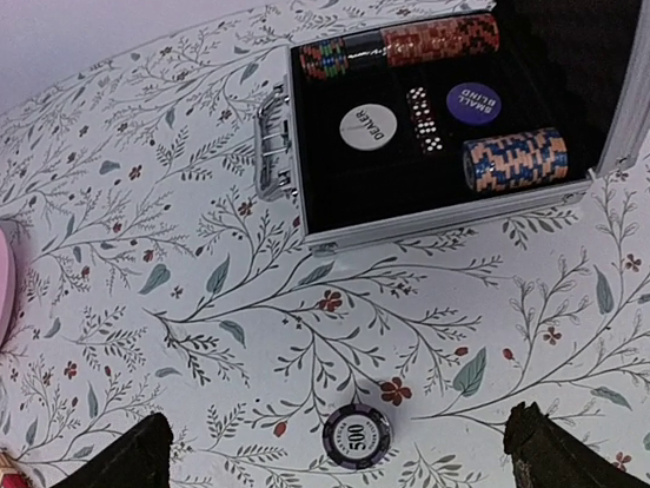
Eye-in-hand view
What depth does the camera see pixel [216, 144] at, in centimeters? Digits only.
35.6
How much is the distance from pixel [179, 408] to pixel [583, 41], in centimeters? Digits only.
35.7
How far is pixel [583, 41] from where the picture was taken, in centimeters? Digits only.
17.6
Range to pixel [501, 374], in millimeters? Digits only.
228
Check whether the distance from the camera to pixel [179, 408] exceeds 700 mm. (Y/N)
N
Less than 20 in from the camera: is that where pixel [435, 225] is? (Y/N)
Y
